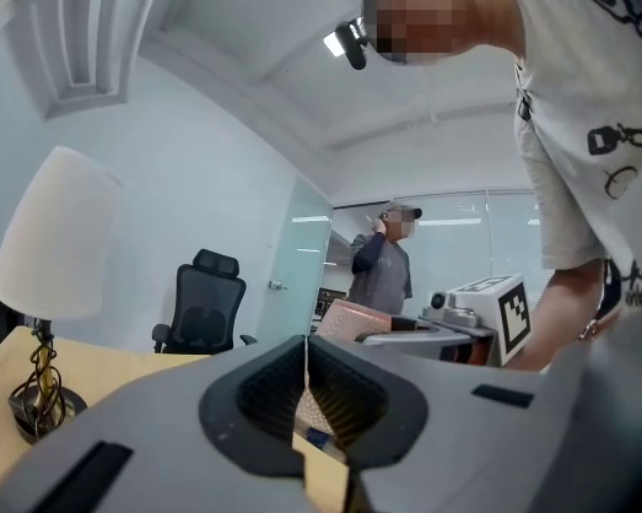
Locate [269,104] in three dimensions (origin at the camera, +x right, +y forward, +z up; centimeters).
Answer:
(-58.8, 179.7, 185.2)

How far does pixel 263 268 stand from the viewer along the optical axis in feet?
6.067

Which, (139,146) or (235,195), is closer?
(139,146)

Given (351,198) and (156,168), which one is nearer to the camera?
(156,168)

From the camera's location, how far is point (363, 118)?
2157 millimetres

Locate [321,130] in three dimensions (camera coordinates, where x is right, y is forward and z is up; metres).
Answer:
(0.036, 2.501, 1.927)

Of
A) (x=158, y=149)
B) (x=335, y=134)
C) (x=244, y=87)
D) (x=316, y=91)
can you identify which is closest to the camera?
(x=158, y=149)

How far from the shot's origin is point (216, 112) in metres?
1.306

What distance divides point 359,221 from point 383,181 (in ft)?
2.543

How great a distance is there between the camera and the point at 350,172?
262.3 centimetres

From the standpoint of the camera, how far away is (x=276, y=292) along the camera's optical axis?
1.995 metres

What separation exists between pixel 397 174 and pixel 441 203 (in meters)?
0.683

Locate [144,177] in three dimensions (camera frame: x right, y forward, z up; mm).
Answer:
(-1280, 933, 573)

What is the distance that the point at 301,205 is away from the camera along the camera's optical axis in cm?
222.0

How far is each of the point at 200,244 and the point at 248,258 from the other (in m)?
0.483

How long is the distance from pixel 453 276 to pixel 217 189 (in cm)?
238.9

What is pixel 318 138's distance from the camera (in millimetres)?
2508

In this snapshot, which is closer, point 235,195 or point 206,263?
point 206,263

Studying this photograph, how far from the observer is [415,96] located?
1.684 metres

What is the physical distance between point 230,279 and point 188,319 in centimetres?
41.9

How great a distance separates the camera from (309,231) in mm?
2353

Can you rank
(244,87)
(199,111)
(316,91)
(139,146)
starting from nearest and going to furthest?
(139,146), (199,111), (244,87), (316,91)

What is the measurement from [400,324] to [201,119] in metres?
2.000
